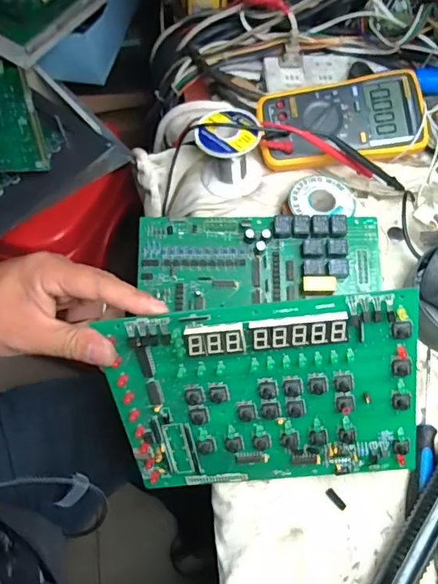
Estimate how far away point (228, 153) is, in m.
0.47
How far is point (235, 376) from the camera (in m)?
0.35
